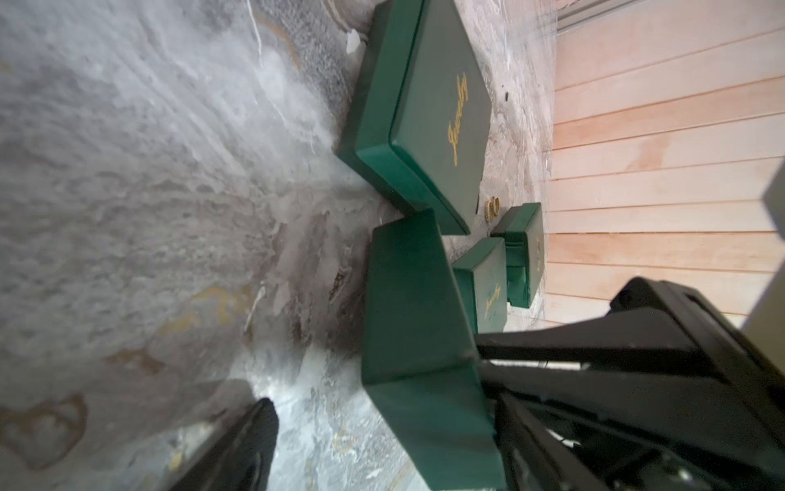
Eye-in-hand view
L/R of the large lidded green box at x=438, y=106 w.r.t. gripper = right
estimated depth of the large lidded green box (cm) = 11.9
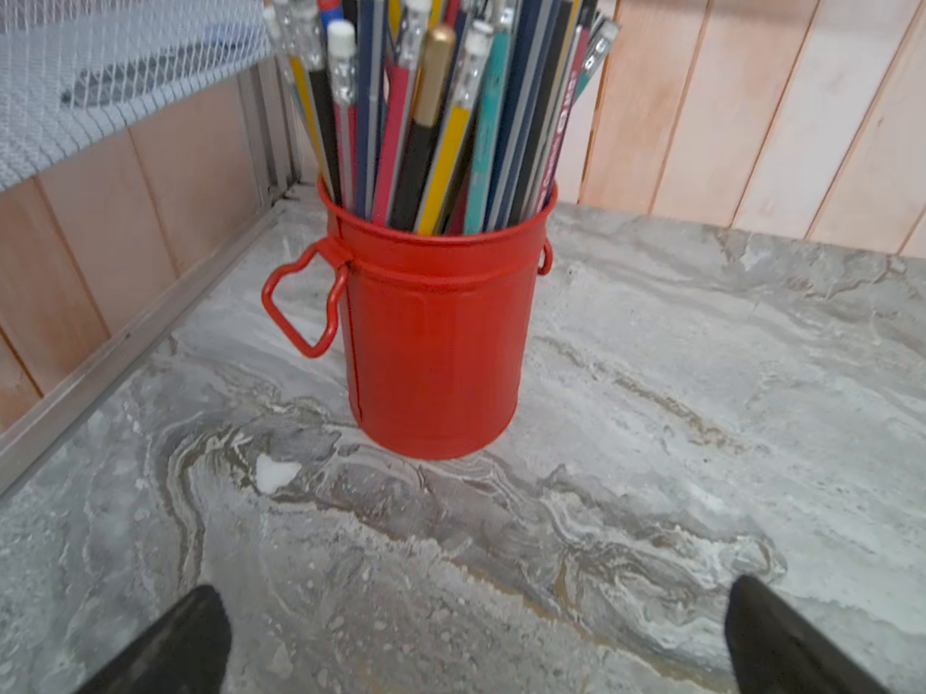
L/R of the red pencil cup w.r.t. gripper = left
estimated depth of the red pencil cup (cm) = 19.6
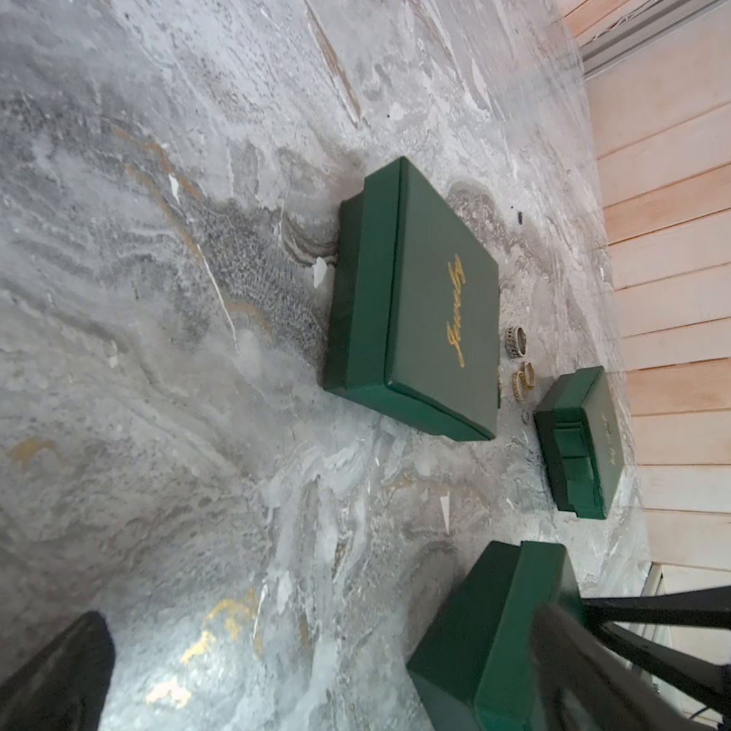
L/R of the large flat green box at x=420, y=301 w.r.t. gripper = right
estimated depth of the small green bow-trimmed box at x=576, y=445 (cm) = 29.6
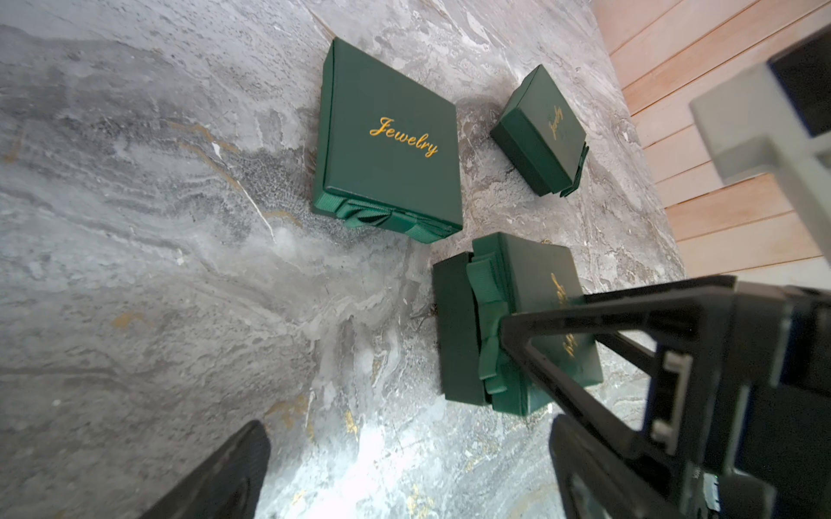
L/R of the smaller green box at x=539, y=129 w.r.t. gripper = right
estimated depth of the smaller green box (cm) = 24.8
